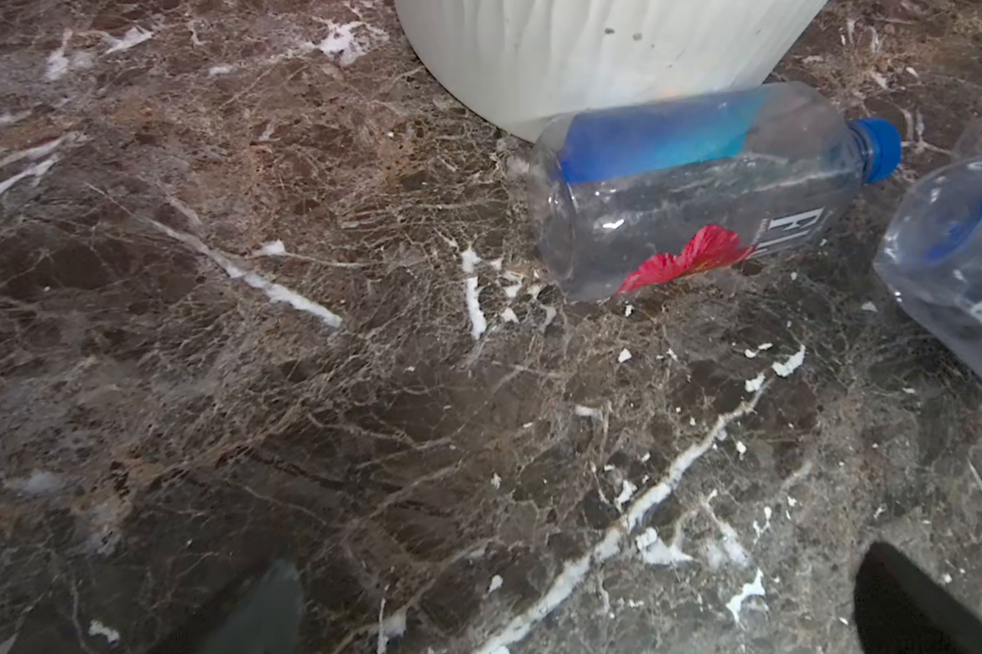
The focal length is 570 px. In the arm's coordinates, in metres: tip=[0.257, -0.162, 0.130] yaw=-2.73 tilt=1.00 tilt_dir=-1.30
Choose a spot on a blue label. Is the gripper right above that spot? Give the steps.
Blue label: at (641, 137)
Spot straight below the gripper: (491, 590)
Gap right in the picture ~ 0.042 m
Gap up in the picture ~ 0.142 m
Picture right, in the arm's axes = (cos(yaw), sin(yaw)) = (cos(-2.73), sin(-2.73)) = (-0.916, -0.400)
Picture up, in the arm's axes = (-sin(yaw), cos(yaw)) = (0.400, -0.916)
Move = gap right * picture right + gap up * picture up = 0.042 * (-0.916, -0.400) + 0.142 * (0.400, -0.916) = (0.018, -0.147) m
Target = tip + move = (0.257, -0.162) + (0.018, -0.147) = (0.275, -0.309) m
Length of the move = sqrt(0.018**2 + (-0.147)**2) = 0.148 m
Lined up (within 0.02 m)? 0.148 >= 0.02, so no
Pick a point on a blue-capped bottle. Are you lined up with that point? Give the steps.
Blue-capped bottle: at (681, 187)
Spot straight below the gripper: (491, 590)
Gap right in the picture ~ 0.057 m
Gap up in the picture ~ 0.123 m
Picture right, in the arm's axes = (cos(yaw), sin(yaw)) = (cos(-2.73), sin(-2.73)) = (-0.916, -0.400)
Picture up, in the arm's axes = (-sin(yaw), cos(yaw)) = (0.400, -0.916)
Move = gap right * picture right + gap up * picture up = 0.057 * (-0.916, -0.400) + 0.123 * (0.400, -0.916) = (-0.003, -0.135) m
Target = tip + move = (0.257, -0.162) + (-0.003, -0.135) = (0.254, -0.297) m
Length of the move = sqrt((-0.003)**2 + (-0.135)**2) = 0.135 m
Lined up (within 0.02 m)? 0.135 >= 0.02, so no
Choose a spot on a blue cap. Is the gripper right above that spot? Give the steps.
Blue cap: at (882, 134)
Spot straight below the gripper: (491, 590)
Gap right in the picture ~ 0.171 m
Gap up in the picture ~ 0.176 m
Picture right, in the arm's axes = (cos(yaw), sin(yaw)) = (cos(-2.73), sin(-2.73)) = (-0.916, -0.400)
Picture up, in the arm's axes = (-sin(yaw), cos(yaw)) = (0.400, -0.916)
Move = gap right * picture right + gap up * picture up = 0.171 * (-0.916, -0.400) + 0.176 * (0.400, -0.916) = (-0.086, -0.230) m
Target = tip + move = (0.257, -0.162) + (-0.086, -0.230) = (0.171, -0.392) m
Length of the move = sqrt((-0.086)**2 + (-0.230)**2) = 0.246 m
Lined up (within 0.02 m)? 0.246 >= 0.02, so no
